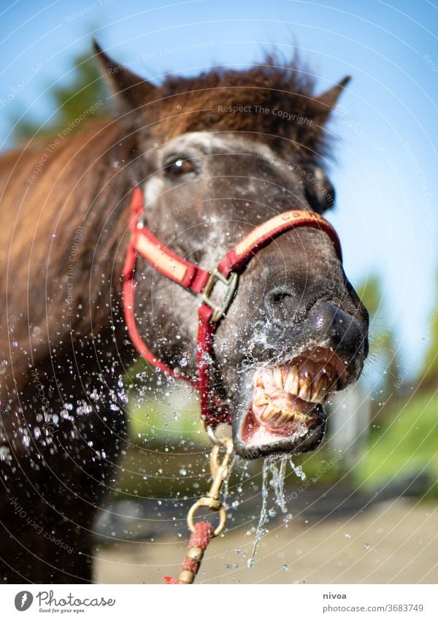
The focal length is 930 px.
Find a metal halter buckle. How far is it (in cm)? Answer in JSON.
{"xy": [226, 296], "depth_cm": 103.5}
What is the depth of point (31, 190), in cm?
117.9
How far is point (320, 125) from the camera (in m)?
1.16
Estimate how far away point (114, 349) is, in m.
1.14
